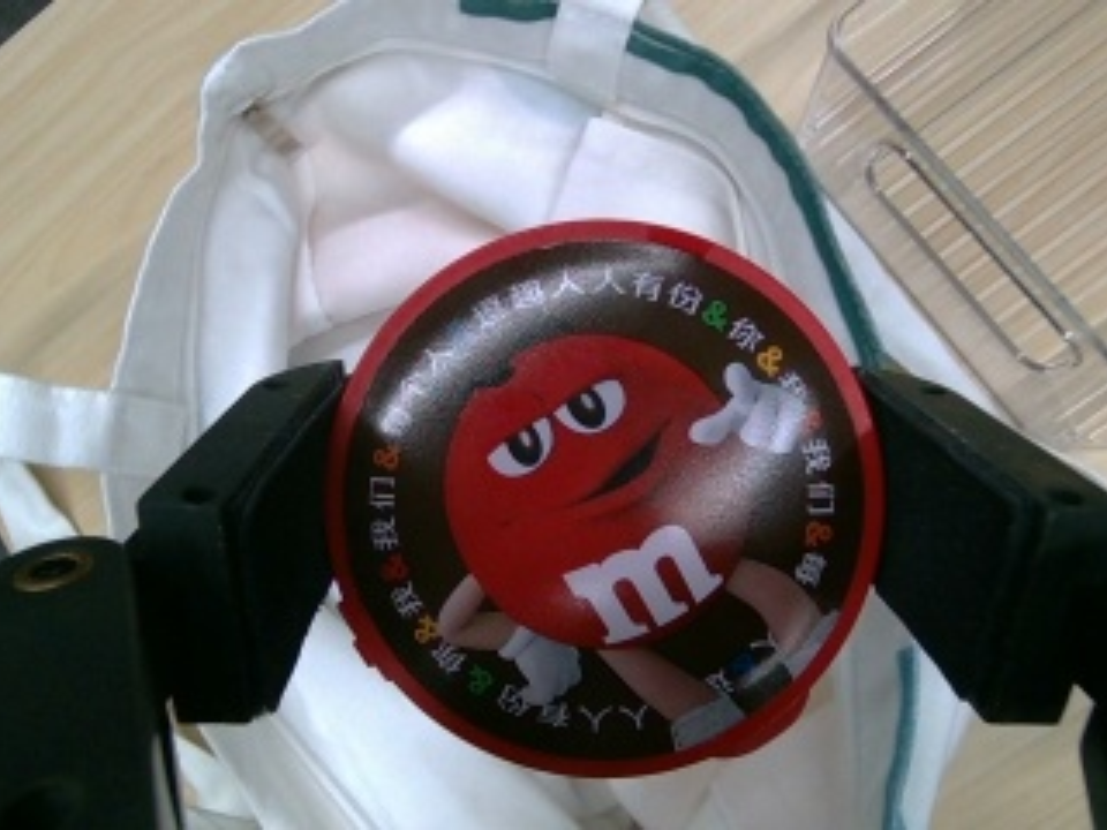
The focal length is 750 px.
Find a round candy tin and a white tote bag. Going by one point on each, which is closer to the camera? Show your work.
Round candy tin: at (603, 475), depth ≈ 8.9 cm
White tote bag: at (420, 126), depth ≈ 26.6 cm
Comparison: 8.9 < 26.6
Answer: round candy tin
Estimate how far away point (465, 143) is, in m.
0.264
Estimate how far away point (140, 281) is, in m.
0.221
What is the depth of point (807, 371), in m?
0.089
